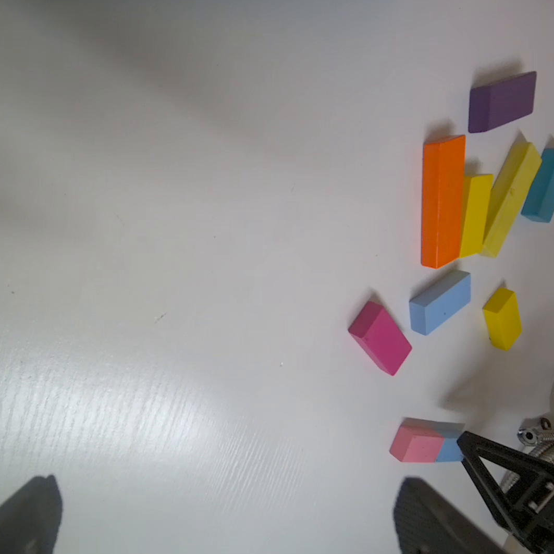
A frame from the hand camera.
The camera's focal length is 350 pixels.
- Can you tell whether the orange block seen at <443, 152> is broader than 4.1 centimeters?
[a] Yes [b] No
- b
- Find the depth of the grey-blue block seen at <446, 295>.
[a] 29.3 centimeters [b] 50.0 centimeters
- a
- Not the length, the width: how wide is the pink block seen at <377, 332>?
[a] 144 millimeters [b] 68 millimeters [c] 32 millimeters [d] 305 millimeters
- c
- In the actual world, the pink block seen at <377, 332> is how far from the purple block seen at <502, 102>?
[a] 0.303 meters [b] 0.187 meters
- b
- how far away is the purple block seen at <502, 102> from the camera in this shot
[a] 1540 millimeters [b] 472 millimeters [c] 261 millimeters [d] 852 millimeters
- c
